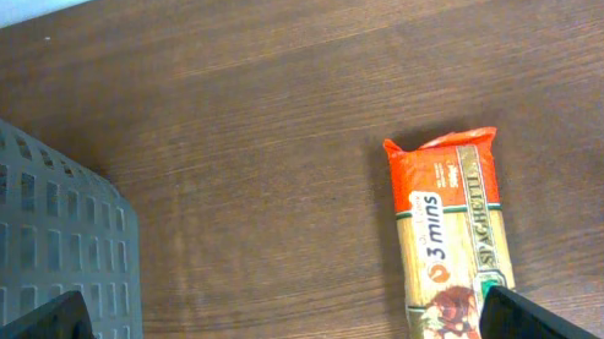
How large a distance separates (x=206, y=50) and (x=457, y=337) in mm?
374

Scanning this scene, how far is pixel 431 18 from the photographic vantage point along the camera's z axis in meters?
0.410

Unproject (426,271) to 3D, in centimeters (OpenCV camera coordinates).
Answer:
(9.9, 8.1, 31.8)

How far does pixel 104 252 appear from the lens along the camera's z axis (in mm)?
320

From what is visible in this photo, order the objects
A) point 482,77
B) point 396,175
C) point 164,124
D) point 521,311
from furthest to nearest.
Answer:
point 164,124
point 482,77
point 396,175
point 521,311

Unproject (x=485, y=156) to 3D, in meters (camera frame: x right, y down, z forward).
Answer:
(0.153, -0.011, 0.336)

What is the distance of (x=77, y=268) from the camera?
27.8 centimetres

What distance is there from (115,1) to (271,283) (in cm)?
39.5

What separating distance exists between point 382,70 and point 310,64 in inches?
2.95

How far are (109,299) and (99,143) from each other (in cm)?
19.6

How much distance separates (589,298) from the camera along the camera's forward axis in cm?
32.5

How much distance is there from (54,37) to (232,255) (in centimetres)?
36.8

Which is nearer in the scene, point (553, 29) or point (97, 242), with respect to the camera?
point (97, 242)

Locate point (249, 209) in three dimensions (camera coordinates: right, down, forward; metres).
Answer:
(-0.052, 0.040, 0.391)

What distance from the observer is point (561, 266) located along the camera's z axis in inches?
13.17

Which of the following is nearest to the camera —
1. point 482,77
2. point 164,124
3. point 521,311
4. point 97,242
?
point 521,311

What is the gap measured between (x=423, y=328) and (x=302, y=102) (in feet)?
0.778

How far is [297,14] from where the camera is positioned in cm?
43.8

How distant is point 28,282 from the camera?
22.7cm

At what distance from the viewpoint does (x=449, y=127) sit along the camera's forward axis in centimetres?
37.9

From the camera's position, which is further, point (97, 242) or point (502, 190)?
point (502, 190)

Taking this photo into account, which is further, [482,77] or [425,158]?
[482,77]

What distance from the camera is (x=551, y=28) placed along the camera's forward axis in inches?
15.22
